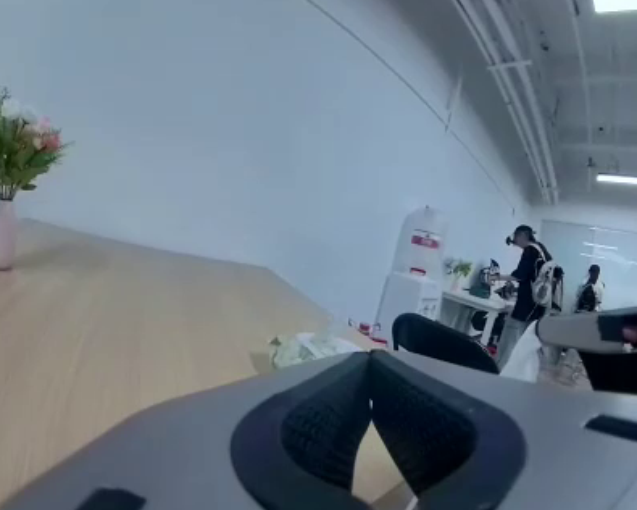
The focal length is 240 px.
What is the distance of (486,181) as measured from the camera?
85.98 inches

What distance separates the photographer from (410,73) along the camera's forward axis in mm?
1340

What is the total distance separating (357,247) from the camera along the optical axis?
1.41 metres

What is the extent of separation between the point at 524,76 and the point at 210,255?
257.6cm

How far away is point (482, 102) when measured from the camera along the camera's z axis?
191.4 centimetres

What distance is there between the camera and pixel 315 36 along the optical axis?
0.98 m

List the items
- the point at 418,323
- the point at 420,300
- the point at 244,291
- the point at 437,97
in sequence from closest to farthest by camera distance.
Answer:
1. the point at 244,291
2. the point at 418,323
3. the point at 420,300
4. the point at 437,97

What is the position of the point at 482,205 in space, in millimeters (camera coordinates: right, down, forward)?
(1781, -532, 2223)

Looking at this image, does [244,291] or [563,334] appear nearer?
[563,334]

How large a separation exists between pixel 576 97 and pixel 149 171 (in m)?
4.48

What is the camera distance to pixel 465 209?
2.02m

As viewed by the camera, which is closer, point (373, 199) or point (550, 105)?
point (373, 199)

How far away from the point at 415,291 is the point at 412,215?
1.714ft

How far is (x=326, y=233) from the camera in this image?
1277 mm

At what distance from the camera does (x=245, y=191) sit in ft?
3.34

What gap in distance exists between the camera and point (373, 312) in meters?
1.60

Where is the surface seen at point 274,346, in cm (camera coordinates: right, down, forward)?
(-6.9, 13.9, 36.8)

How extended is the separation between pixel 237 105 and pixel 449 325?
2582 mm

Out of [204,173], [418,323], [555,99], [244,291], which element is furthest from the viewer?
[555,99]

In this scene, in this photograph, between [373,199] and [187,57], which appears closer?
[187,57]

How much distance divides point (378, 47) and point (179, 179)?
1.35 metres

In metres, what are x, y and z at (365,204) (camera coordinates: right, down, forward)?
(0.267, -0.298, 1.376)

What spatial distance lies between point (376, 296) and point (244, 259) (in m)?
0.92
